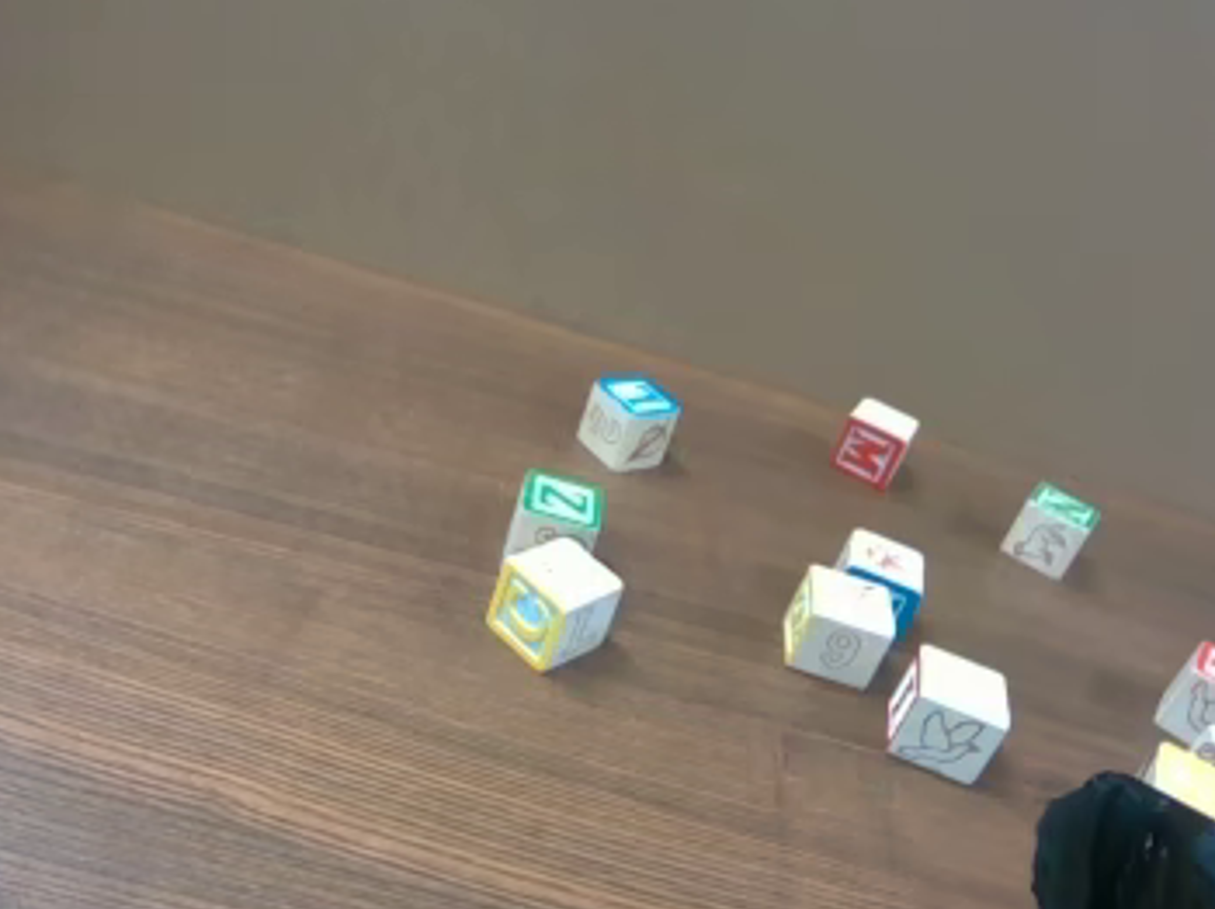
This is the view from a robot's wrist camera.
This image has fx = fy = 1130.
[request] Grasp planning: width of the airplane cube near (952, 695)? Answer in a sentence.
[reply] The airplane cube near (952, 695) has a width of 36mm.
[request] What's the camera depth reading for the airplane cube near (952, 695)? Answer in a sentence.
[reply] Seen from the camera, the airplane cube near (952, 695) lies at a depth of 375mm.
